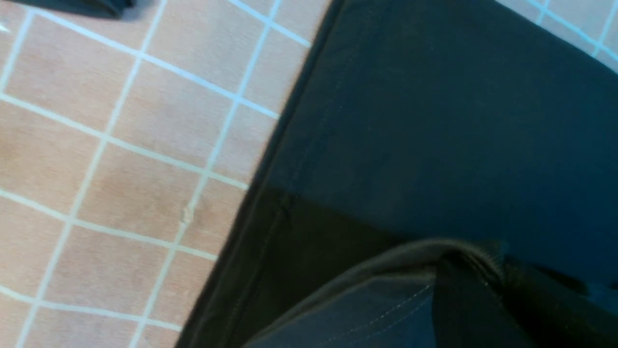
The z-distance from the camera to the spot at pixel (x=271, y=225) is 225 mm.
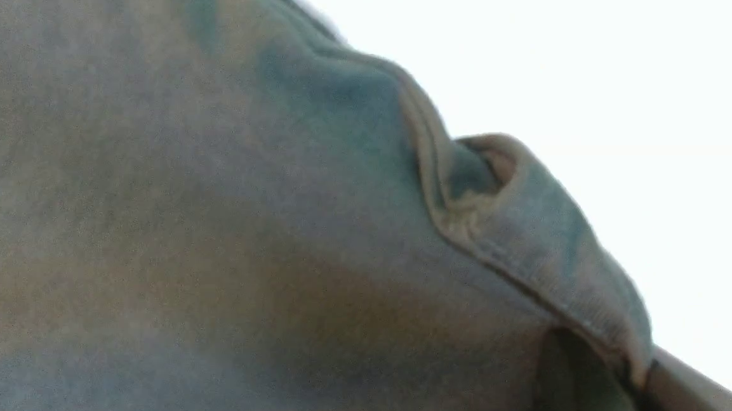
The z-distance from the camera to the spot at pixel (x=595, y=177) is 162 mm.
